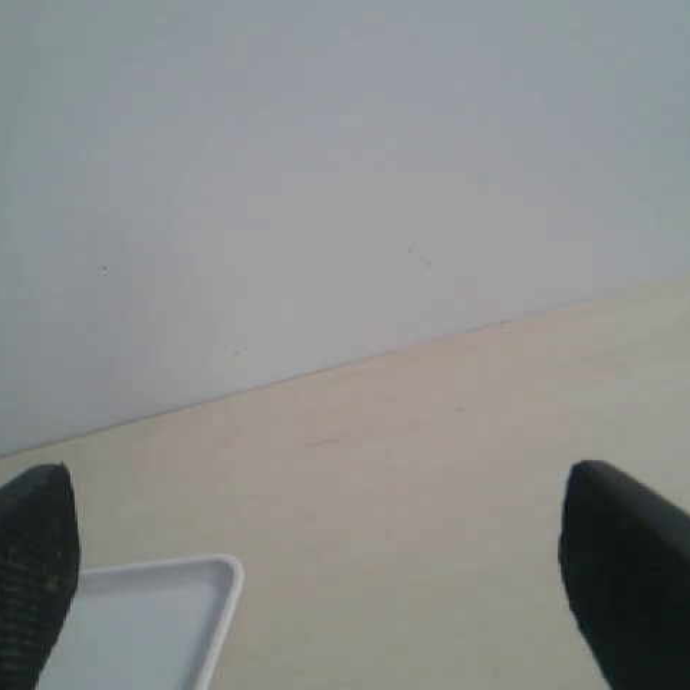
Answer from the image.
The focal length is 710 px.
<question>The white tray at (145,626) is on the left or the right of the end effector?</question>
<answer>Left</answer>
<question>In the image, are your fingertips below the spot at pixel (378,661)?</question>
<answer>No</answer>
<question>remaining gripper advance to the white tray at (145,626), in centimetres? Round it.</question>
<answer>25 centimetres</answer>
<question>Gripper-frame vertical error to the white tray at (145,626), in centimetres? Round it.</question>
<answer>Down 27 centimetres</answer>
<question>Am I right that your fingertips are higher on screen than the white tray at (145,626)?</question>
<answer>Yes</answer>
